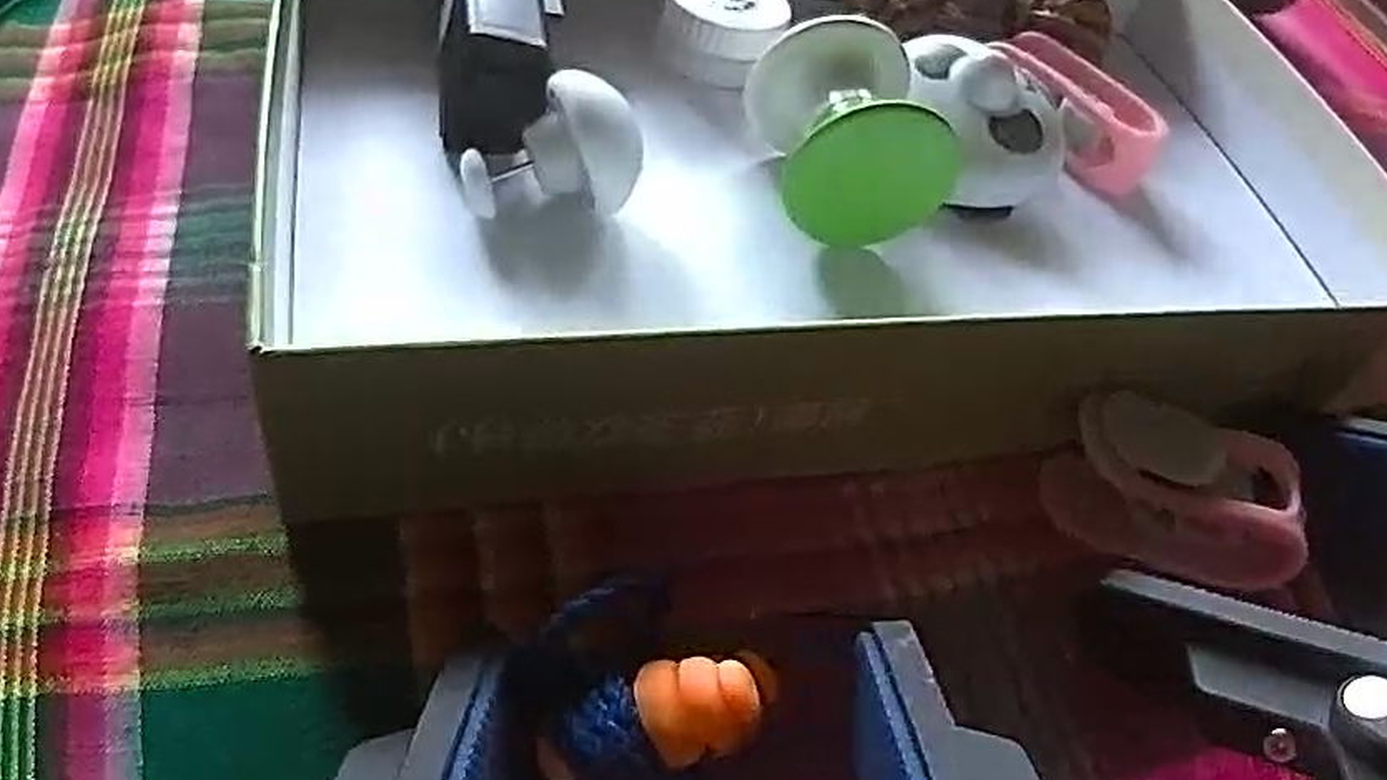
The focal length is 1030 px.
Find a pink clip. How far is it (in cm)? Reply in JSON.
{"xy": [1108, 118], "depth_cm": 21.3}
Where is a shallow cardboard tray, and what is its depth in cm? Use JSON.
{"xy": [651, 409], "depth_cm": 12.9}
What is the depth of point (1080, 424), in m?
0.16
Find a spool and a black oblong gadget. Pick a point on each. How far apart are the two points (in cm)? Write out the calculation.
Spool: at (850, 143), depth ≈ 16.9 cm
Black oblong gadget: at (493, 35), depth ≈ 16.7 cm
Offset across the image ≈ 6.4 cm
Depth offset = 16.9 − 16.7 = 0.2 cm
Distance = √(offset across the image² + depth offset²) = √(6.4² + 0.2²) = 6.4 cm
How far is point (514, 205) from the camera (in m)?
0.18
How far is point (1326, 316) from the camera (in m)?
0.16
